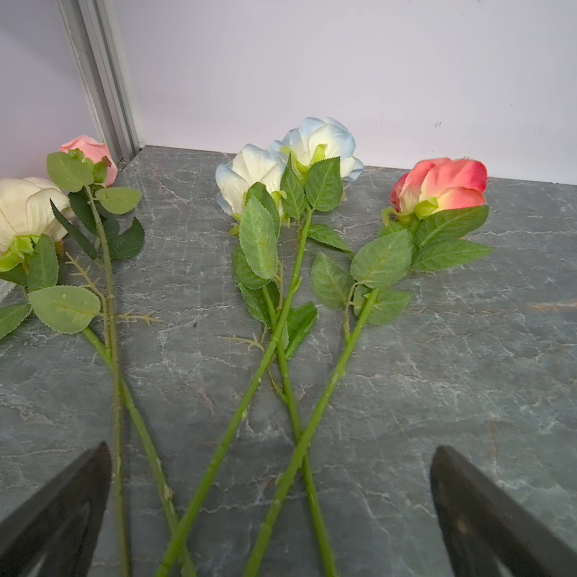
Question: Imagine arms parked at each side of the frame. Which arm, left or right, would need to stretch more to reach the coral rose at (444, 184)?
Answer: Left.

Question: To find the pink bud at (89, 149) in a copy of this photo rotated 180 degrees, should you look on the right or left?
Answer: Right.

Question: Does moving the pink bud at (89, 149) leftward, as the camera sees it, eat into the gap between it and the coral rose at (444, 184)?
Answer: No.

